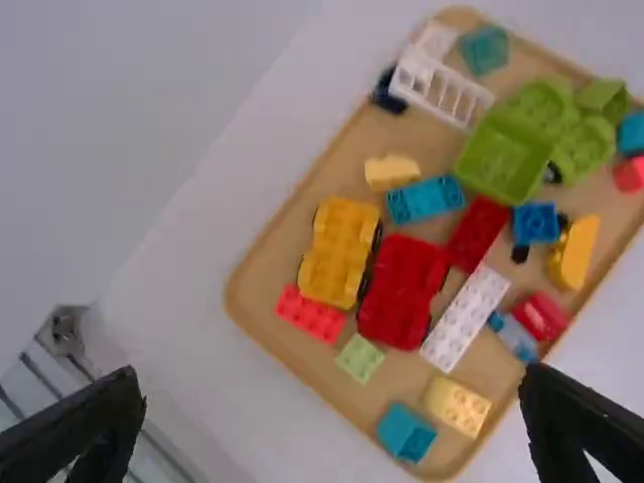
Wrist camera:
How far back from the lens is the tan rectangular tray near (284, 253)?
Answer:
39.1cm
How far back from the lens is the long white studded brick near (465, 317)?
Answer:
34.1cm
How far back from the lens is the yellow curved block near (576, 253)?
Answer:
31.5cm
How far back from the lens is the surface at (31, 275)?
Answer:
34.1cm
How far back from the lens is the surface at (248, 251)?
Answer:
39.8cm
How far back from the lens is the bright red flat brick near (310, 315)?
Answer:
36.7cm
